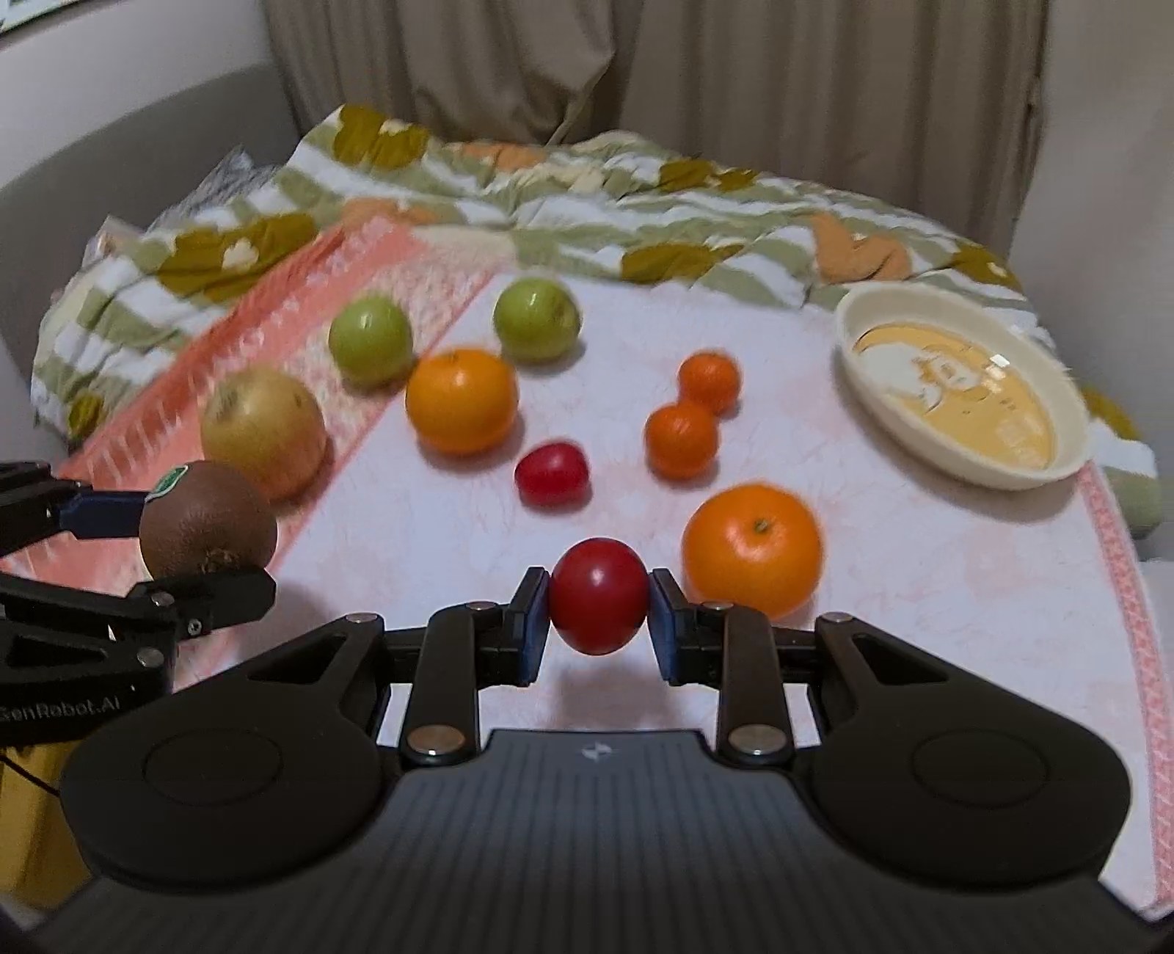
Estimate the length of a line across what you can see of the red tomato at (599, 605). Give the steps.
Actual size ≈ 3.0 cm
Edges: (599, 537), (599, 655)
Size in pixels = 655 - 537 = 118 px
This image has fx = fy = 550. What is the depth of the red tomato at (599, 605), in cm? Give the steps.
Distance from the camera = focal length × actual size / size in pixels = 550 × 3.0 / 118 = 14.0 cm
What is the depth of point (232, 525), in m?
0.142
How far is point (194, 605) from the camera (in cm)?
11.7
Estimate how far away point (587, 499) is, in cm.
26.0
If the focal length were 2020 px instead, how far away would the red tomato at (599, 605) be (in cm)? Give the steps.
Distance from the camera = focal length × actual size / size in pixels = 2020 × 3.0 / 118 = 51.4 cm
